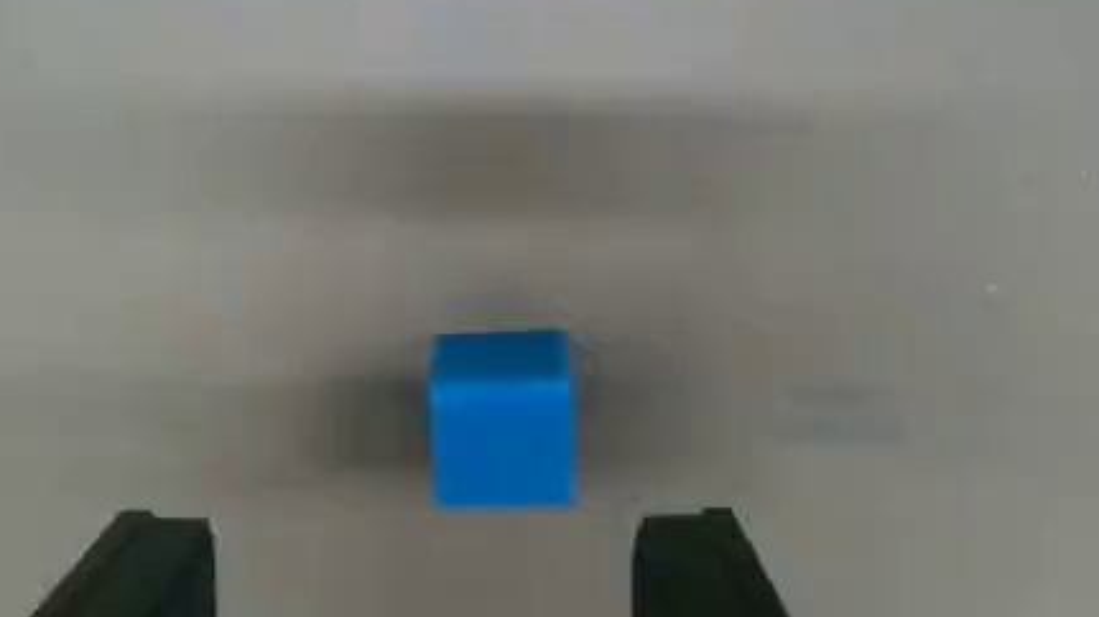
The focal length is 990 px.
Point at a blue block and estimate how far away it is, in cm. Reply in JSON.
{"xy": [501, 416], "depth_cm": 23.8}
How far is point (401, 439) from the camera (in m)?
0.28
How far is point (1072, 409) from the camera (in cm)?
28.1
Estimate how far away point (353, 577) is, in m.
0.29
